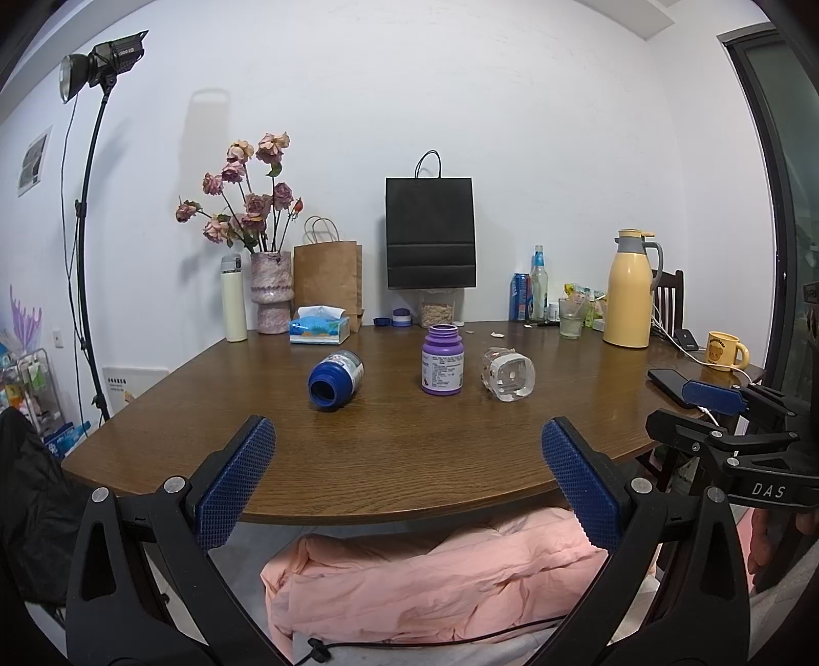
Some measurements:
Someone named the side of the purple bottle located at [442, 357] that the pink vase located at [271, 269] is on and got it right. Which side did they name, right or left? left
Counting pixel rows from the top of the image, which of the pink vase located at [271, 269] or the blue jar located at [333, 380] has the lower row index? the pink vase
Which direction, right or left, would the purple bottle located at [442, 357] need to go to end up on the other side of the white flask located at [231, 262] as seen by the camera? left
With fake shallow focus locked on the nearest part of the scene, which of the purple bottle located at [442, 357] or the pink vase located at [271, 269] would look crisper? the purple bottle
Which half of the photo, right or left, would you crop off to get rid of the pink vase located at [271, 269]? left
